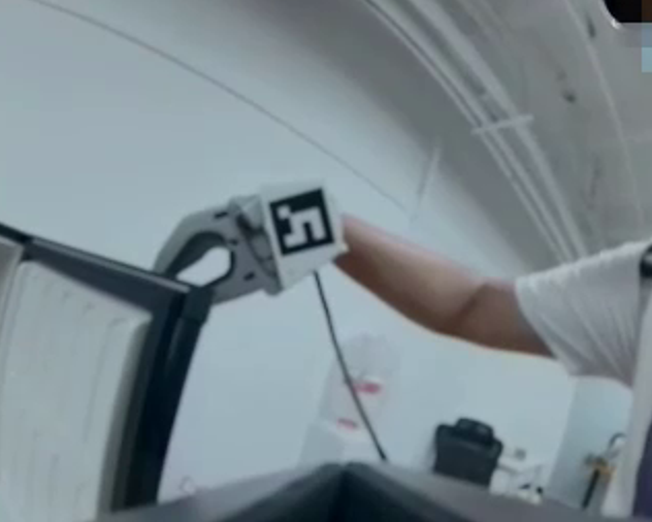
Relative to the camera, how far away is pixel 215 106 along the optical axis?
4.206 ft

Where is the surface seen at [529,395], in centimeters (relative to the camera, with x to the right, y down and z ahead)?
(216.9, 137.1, 271.9)

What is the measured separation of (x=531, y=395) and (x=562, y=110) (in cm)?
283.7

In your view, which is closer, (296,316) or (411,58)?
(296,316)

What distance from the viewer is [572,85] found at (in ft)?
6.756

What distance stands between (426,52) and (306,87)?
648 millimetres

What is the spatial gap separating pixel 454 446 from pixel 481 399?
592 millimetres

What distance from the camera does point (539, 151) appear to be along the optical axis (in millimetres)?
1745

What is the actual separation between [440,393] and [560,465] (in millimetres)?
3000

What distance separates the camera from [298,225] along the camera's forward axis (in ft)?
0.889

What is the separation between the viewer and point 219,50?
51.11 inches

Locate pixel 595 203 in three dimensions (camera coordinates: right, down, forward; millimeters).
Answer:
(3007, -759, 2855)

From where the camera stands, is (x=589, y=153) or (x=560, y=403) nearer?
(x=589, y=153)

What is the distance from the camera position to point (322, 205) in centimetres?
26.8

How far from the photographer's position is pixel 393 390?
173.8 centimetres

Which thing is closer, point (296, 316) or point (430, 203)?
point (296, 316)

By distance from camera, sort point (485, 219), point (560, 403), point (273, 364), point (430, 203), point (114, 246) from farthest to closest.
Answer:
1. point (560, 403)
2. point (485, 219)
3. point (430, 203)
4. point (273, 364)
5. point (114, 246)

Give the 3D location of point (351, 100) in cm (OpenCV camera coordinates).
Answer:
(14.0, -92.1, 170.9)

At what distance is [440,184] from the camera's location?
2.124 metres

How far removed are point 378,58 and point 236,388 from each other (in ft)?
6.835

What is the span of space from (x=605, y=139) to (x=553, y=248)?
1202 millimetres

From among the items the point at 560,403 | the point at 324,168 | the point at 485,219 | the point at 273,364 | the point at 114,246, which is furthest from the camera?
the point at 560,403

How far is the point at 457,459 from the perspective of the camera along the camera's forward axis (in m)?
1.780
